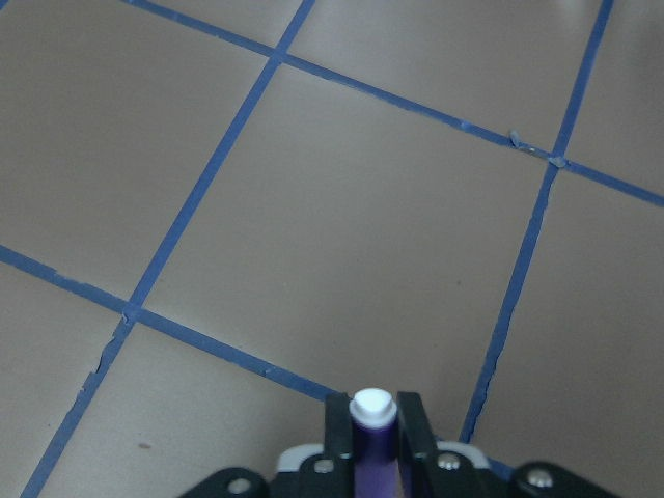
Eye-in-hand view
Prompt: Guess how far the spot at <470, 394> is from the lens.
Response: around 328 mm

Prompt: How far away from the viewer does the spot at <226, 307> sit?
Response: around 339 mm

Prompt: Could you check if the spot at <273, 463> is closer to the camera than 620 mm? Return a boolean.
Response: true

Prompt: Work out how far the spot at <552, 354> is from the camera's viewpoint.
Response: around 339 mm

Prompt: Where along the depth axis is the spot at <5, 130>, counting from the camera?
Response: around 376 mm

Prompt: If you stretched a string from the spot at <552, 354> straight to the spot at <470, 394>, how long would it be?
Response: around 67 mm

Prompt: How far into the scene is the spot at <326, 306>, counting from the camera?
Response: around 343 mm

Prompt: distance camera the spot at <359, 217>
Response: around 365 mm

